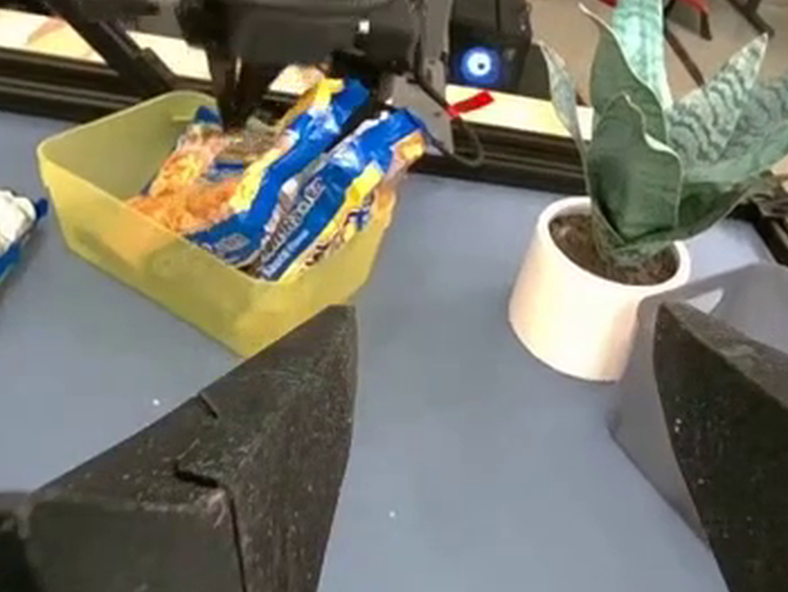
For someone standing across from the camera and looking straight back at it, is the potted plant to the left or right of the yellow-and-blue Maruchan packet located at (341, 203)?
left
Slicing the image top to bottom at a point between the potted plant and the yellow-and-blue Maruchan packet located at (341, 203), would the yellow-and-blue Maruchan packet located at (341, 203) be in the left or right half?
left
